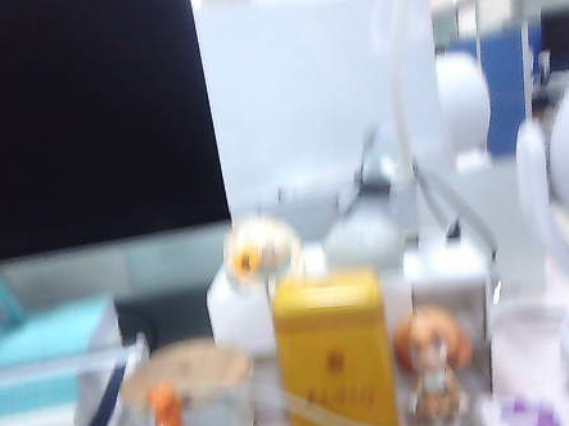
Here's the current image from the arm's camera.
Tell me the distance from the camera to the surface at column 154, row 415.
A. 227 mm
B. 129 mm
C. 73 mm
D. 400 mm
D
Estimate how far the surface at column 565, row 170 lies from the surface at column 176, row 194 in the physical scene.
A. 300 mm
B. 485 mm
A
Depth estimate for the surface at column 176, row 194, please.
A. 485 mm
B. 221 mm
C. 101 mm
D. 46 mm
A
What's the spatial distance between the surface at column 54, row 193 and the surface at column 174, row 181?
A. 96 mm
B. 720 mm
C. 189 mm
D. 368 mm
A
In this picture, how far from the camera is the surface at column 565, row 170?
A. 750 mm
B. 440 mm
B
